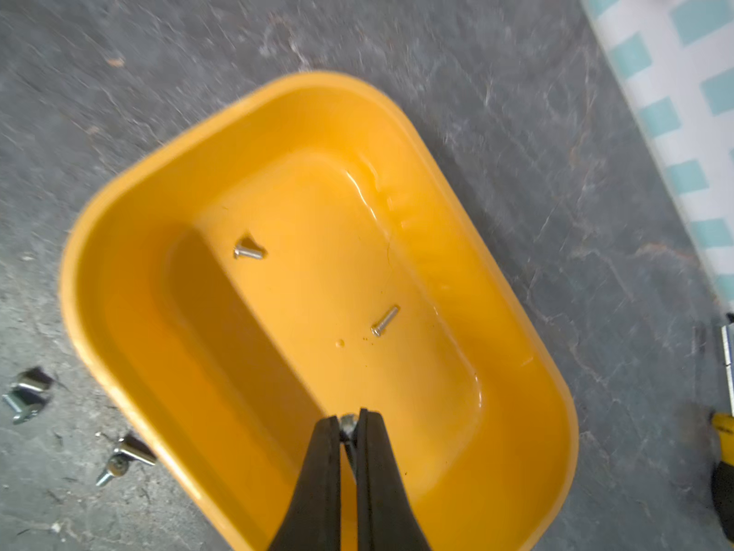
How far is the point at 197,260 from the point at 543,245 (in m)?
0.255

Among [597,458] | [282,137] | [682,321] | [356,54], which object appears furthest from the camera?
[682,321]

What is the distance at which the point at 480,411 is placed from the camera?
231 mm

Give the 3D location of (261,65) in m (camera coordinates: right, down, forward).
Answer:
(-0.068, -0.125, 0.189)

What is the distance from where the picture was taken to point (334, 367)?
20.2cm

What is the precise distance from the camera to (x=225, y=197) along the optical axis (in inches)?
7.08

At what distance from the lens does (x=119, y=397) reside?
11.3cm

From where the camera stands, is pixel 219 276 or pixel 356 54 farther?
pixel 356 54

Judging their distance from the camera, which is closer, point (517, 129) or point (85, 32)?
point (85, 32)

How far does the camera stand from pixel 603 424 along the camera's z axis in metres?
0.276

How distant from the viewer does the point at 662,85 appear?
301 millimetres

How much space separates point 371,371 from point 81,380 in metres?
0.168

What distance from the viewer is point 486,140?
0.240 m

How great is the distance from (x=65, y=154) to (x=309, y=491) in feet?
0.683

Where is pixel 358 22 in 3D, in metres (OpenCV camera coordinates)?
(-0.007, -0.163, 0.208)

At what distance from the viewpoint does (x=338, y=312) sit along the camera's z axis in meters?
0.203

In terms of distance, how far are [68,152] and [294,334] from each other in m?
0.159
